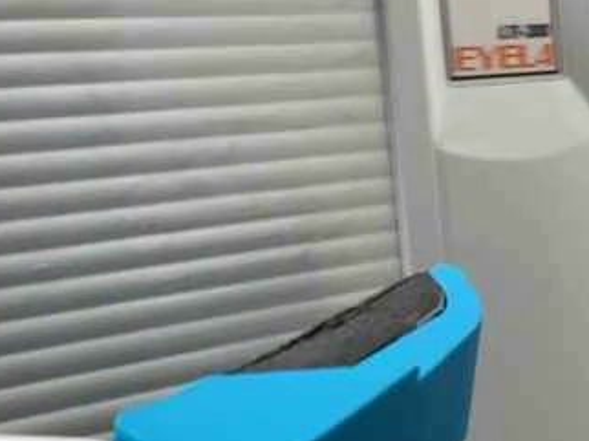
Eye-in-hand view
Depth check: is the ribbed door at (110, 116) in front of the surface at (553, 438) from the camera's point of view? yes
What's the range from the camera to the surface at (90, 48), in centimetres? ~17.7 centimetres
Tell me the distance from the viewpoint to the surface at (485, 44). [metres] ~0.212 metres
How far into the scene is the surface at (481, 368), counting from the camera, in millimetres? ~213 millimetres
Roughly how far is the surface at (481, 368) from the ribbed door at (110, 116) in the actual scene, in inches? ~4.4 inches
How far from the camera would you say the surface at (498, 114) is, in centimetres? ~21.2 centimetres
